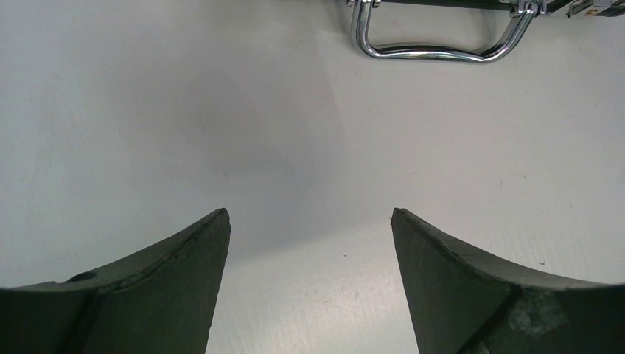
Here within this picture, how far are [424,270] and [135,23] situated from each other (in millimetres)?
206

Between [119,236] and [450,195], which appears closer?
[119,236]

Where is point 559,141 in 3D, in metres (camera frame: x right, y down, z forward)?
(0.179, -0.026, 0.229)

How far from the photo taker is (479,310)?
0.236 ft

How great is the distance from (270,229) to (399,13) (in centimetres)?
16.7

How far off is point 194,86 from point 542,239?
258mm

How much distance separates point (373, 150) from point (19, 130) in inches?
8.14

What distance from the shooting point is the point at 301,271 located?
0.649 feet

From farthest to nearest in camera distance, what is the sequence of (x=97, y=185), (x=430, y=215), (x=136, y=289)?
(x=430, y=215) > (x=97, y=185) > (x=136, y=289)

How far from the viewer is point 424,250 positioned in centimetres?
10.7

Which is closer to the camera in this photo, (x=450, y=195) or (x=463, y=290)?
(x=463, y=290)

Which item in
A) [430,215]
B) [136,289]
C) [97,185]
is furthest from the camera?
[430,215]

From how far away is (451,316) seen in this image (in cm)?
8.7

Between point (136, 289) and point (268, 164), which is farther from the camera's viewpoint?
point (268, 164)

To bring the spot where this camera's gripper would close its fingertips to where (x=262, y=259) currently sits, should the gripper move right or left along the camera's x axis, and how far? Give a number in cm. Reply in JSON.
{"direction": "left", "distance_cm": 3.0}

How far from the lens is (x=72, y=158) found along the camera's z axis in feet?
0.590

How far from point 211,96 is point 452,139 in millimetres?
161

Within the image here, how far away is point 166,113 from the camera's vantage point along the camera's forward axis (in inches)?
7.42

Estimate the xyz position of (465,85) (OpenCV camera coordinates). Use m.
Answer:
(0.105, -0.064, 0.219)

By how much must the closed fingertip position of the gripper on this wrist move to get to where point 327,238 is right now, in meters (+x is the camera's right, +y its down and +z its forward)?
(0.010, 0.020, 0.051)

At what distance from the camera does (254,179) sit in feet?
0.640

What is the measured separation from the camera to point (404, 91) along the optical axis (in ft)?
0.696

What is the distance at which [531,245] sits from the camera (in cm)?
22.3

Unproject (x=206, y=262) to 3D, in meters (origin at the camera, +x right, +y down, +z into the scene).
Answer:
(-0.039, 0.031, 0.116)

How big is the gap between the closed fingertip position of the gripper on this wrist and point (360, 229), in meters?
0.065

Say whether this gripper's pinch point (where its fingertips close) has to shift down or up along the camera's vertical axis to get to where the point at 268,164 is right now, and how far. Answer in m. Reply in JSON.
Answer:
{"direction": "up", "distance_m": 0.026}

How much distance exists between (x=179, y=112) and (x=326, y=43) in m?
0.102
